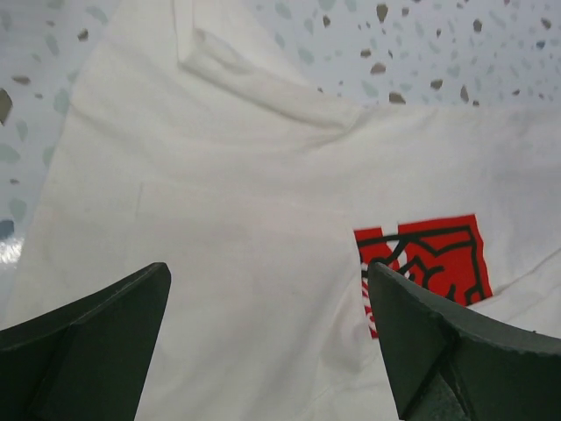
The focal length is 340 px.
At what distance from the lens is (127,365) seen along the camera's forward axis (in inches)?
4.22

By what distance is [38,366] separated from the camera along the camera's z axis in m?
0.069

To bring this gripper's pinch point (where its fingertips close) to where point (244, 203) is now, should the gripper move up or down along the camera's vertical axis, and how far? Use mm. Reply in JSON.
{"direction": "up", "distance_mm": 32}

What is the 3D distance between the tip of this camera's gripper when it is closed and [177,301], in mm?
141

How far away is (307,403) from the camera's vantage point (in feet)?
0.915

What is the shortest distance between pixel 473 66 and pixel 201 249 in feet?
1.254

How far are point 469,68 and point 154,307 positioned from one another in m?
0.436

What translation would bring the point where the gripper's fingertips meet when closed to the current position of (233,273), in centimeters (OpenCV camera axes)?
(-3.5, 2.4, 13.0)

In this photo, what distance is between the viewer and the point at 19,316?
228 millimetres

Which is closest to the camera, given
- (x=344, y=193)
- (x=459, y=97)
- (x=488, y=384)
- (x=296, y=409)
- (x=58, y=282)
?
(x=488, y=384)

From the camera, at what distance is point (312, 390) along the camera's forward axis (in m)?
0.282

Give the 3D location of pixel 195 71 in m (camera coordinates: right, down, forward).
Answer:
(-0.078, -0.123, 0.294)

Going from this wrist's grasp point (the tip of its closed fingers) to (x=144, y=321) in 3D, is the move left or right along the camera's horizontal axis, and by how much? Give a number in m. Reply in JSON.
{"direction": "left", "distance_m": 0.042}

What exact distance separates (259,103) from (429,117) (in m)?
0.192

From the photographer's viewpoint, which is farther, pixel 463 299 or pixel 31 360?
pixel 463 299

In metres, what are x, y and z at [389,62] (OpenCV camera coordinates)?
(0.111, -0.162, 0.365)

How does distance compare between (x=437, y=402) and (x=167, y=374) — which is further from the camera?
(x=167, y=374)

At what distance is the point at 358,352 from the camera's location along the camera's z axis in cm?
29.8

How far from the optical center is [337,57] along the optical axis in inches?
13.56

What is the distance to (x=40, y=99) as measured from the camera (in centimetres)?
25.2

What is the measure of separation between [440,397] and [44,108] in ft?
0.992

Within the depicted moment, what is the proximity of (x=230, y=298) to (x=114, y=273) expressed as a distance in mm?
89

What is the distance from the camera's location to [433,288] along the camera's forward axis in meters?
0.338

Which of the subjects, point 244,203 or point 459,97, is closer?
point 244,203

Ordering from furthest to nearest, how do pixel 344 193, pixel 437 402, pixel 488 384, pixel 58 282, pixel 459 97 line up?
1. pixel 459 97
2. pixel 344 193
3. pixel 58 282
4. pixel 437 402
5. pixel 488 384

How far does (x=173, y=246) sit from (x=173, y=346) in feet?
0.248

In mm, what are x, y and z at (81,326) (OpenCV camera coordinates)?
(-50, 28, 83)
